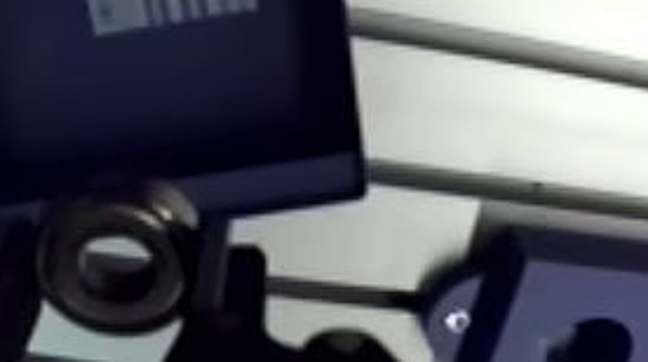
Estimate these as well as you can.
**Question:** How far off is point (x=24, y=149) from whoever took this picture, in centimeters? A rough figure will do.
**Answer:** Around 28 cm.

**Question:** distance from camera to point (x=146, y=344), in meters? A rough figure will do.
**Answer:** That's 0.33 m.

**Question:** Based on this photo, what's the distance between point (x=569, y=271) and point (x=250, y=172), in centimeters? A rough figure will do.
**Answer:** About 11 cm.

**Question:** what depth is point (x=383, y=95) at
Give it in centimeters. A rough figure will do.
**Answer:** I'd estimate 29 cm.

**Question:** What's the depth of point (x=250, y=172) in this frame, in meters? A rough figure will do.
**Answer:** 0.27 m or so.

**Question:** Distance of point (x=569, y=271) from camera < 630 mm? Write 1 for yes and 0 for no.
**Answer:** 1

